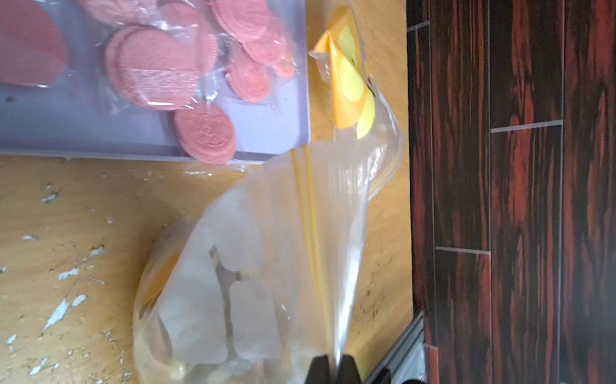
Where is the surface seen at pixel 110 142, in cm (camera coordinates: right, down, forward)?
(-11.7, -2.7, 18.4)

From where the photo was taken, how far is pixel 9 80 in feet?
0.484

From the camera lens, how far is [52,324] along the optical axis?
165mm

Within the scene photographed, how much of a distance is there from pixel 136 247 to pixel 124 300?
0.031 m

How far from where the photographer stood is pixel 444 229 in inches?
24.33

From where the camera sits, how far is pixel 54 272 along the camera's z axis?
6.55 inches

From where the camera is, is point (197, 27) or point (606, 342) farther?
point (606, 342)

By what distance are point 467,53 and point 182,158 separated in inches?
22.97

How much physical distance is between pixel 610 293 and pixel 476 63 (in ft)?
1.475

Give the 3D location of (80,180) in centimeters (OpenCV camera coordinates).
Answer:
(-12.9, -0.6, 17.6)

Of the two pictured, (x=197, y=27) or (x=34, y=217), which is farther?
(x=197, y=27)

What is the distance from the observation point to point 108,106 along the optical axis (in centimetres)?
18.3

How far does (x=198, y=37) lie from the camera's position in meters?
0.206

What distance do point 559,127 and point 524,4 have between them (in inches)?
8.37

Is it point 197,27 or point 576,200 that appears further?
point 576,200

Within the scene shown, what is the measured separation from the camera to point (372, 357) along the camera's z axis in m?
0.467

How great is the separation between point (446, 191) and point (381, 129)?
34.4 centimetres

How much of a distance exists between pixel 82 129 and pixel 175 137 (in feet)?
0.172

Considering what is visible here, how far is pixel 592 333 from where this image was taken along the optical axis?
1.558 ft

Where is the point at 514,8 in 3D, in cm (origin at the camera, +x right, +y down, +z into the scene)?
(37.1, -30.8, 51.4)

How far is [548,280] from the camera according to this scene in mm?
510

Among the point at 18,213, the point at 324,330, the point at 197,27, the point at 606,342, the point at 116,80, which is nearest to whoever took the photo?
the point at 324,330

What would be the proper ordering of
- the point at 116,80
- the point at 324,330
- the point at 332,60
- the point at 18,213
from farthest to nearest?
1. the point at 332,60
2. the point at 116,80
3. the point at 18,213
4. the point at 324,330
